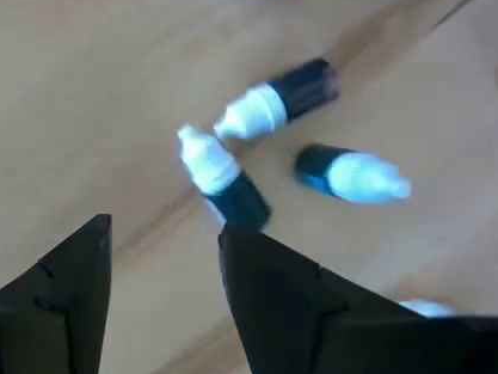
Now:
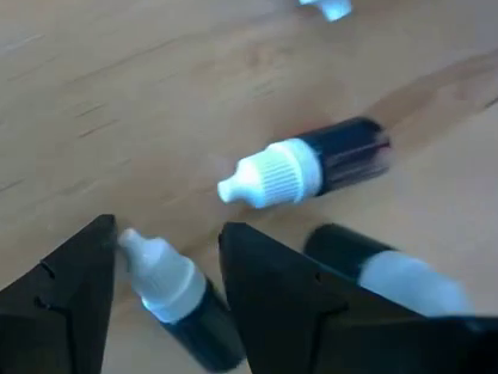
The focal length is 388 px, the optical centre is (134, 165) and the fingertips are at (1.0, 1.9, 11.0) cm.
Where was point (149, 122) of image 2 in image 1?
[157, 92]
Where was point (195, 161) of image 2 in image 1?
[194, 113]
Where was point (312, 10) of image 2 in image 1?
out of view
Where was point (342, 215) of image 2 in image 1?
[316, 135]
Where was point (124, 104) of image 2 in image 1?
[137, 84]
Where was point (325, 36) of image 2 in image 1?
[277, 5]
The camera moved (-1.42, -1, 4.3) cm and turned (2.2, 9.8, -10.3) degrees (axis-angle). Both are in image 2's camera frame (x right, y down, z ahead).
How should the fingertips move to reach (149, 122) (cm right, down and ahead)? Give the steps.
Match in image 1: (157, 92)
Lens distortion: small
Without the rotation = (157, 92) rotated by (-2.2, -9.8, 10.3) degrees = (102, 106)
Shift in x = 102 - 149 = -47 px
Pixels from centre = 102 - 134 = -32 px
Depth = (focal length · move right - pixels from centre · move ahead) / shift = (388 · (-1.42) - (-32) · 4.3) / (-47) = (-550.96 - (-137.6)) / (-47) = -413.36 / (-47) = 8.8 cm
Right of the camera = (x - centre x) · depth / focal length = (149 - 134) · 8.8 / 388 = 0.3 cm
Down from the camera = (y - centre y) · depth / focal length = (122 - 165) · 8.8 / 388 = -1.0 cm
From the fingertips = (right, down, depth) - fingertips = (0.3, -1.0, 8.8) - (1.0, 1.9, 11.0) = (-0.7, -2.9, -2.2) cm
Between the fingers? no
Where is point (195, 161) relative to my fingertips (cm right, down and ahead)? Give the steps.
Match in image 1: (194, 113)
Lens distortion: small
Without the rotation = (194, 113) rotated by (-2.2, -9.8, 10.3) degrees = (134, 134)
Shift in x = 134 - 195 = -61 px
Pixels from centre = 134 - 134 = 0 px
Depth = (focal length · move right - pixels from centre · move ahead) / shift = (388 · (-1.42) - 0 · 4.3) / (-61) = (-550.96 - 0) / (-61) = -550.96 / (-61) = 9.0 cm
Right of the camera = (x - centre x) · depth / focal length = (195 - 134) · 9.0 / 388 = 1.4 cm
Down from the camera = (y - centre y) · depth / focal length = (161 - 165) · 9.0 / 388 = -0.1 cm
From the fingertips = (right, down, depth) - fingertips = (1.4, -0.1, 9.0) - (1.0, 1.9, 11.0) = (0.4, -2.0, -2.0) cm
Between the fingers? no
